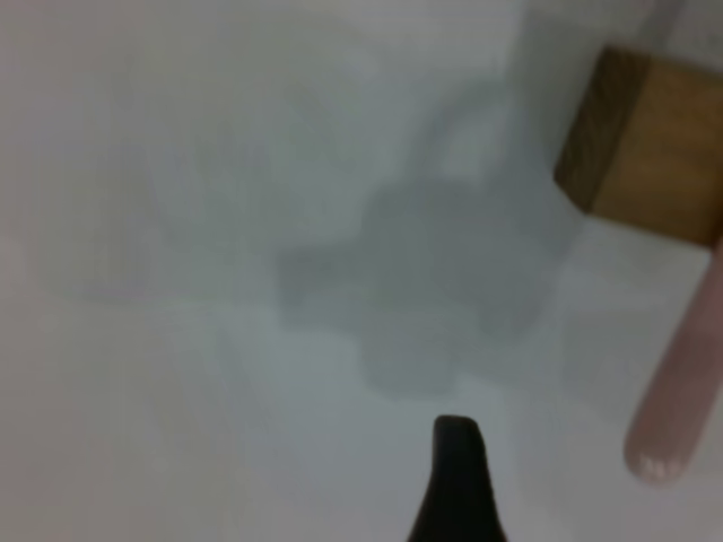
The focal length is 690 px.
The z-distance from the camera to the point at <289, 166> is 168 millimeters.
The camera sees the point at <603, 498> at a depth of 198 millimeters.
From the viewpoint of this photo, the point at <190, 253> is 177 millimeters away.
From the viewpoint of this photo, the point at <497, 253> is 174 millimeters away.
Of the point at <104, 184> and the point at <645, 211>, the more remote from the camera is the point at <104, 184>.
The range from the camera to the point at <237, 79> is 161 millimeters.
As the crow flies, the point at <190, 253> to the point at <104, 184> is 27 millimeters.
